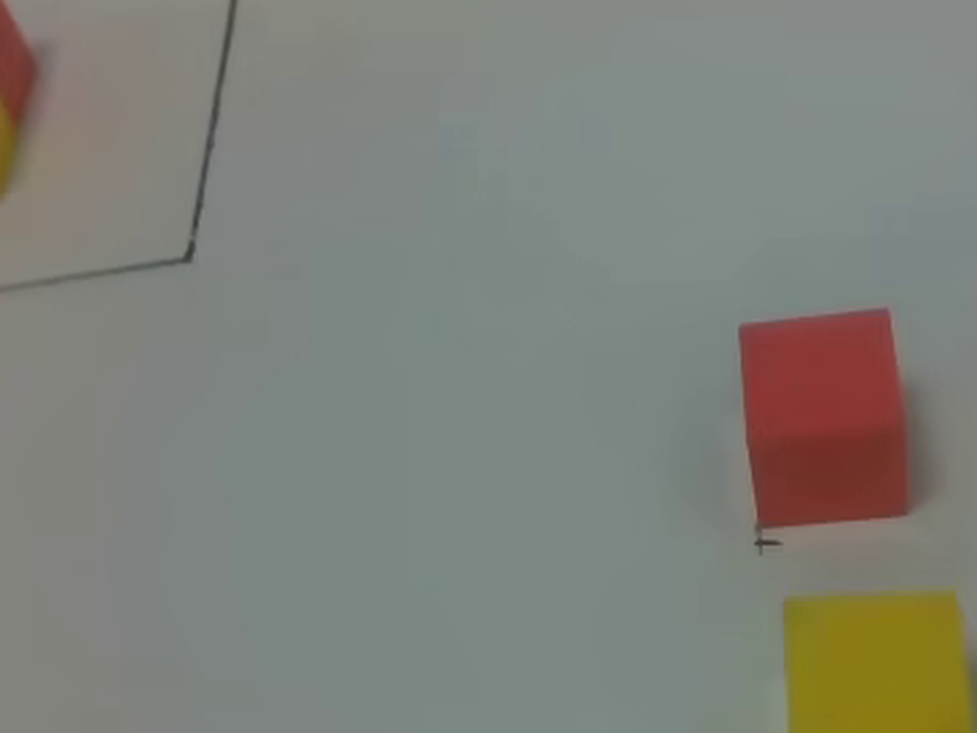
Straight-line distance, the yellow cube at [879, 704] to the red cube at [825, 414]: 0.084 meters.
